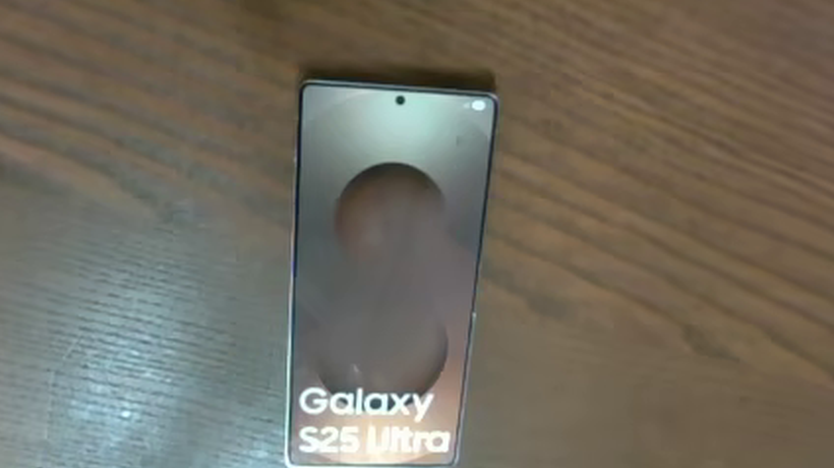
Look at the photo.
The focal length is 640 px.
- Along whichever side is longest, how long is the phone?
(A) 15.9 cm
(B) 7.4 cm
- (A) 15.9 cm
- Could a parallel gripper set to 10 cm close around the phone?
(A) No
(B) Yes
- (B) Yes
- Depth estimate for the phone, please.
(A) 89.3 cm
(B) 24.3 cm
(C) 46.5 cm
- (B) 24.3 cm
